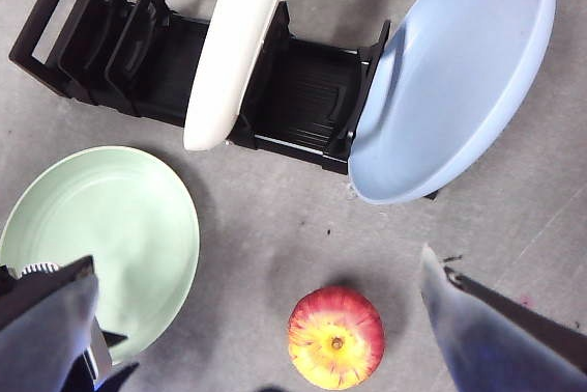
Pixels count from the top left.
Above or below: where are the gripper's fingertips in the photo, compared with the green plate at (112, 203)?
Below
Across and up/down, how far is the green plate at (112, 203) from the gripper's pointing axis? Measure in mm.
Left by 145 millimeters, then down by 113 millimeters
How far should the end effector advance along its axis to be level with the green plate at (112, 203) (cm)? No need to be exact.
Approx. 30 centimeters
